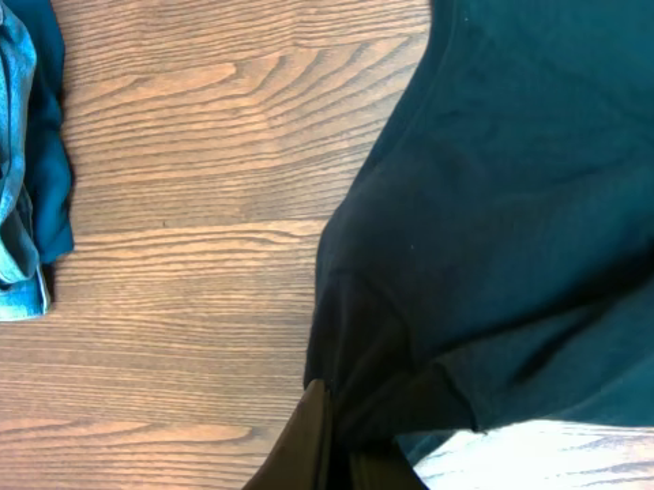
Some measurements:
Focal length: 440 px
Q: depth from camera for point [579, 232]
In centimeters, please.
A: 26.1 cm
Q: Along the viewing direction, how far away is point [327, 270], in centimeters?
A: 31.0 cm
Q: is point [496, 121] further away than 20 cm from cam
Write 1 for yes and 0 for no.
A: 1
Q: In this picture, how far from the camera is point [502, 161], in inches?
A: 11.1 in
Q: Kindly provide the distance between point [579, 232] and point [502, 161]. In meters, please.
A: 0.064 m
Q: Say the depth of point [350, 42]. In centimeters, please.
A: 31.4 cm
